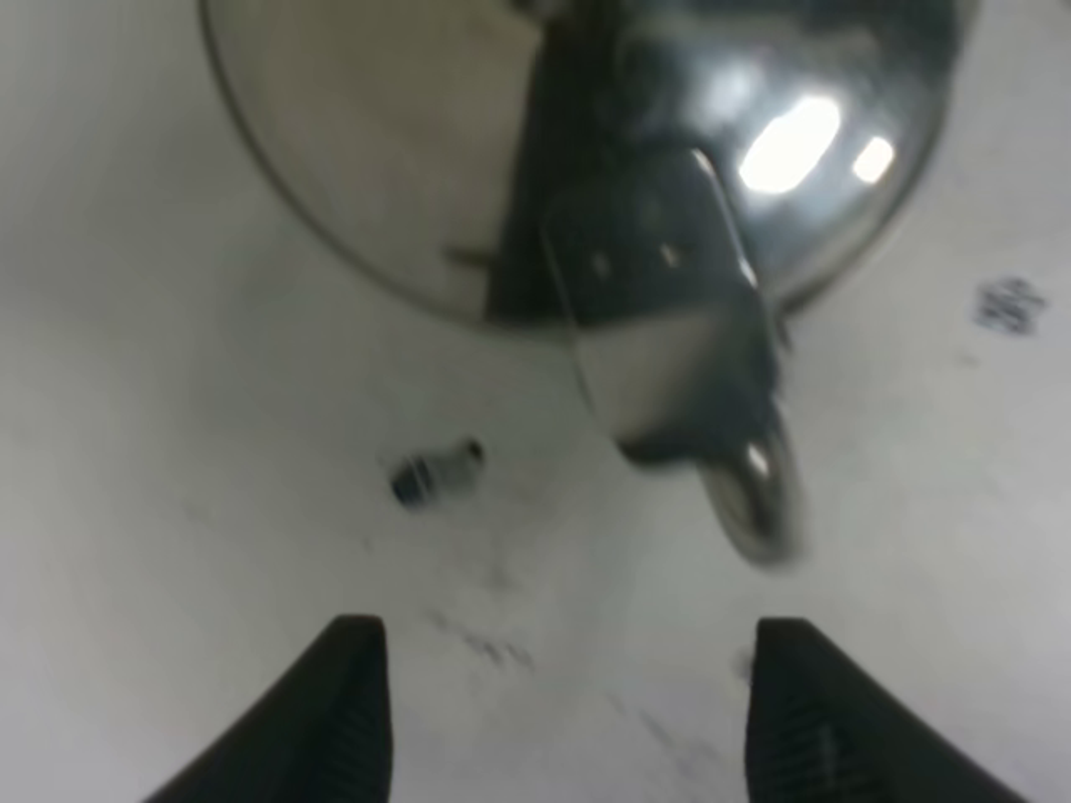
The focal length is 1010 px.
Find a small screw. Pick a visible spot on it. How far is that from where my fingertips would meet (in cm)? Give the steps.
Where the fingertips would meet: pixel (573, 656), depth ≈ 12.4 cm
Small screw: pixel (439, 474), depth ≈ 19.9 cm
Forward = object depth − fingertip depth = 19.9 − 12.4 = 7.5 cm
Right of the fingertips ≈ -2.4 cm
Down from the fingertips ≈ -1.7 cm
Total distance = √(forward² + right² + down²) = √(7.5² + (-2.4)² + (-1.7)²) = 8.1 cm
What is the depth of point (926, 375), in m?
0.177
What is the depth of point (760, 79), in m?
0.171
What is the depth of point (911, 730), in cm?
9.3
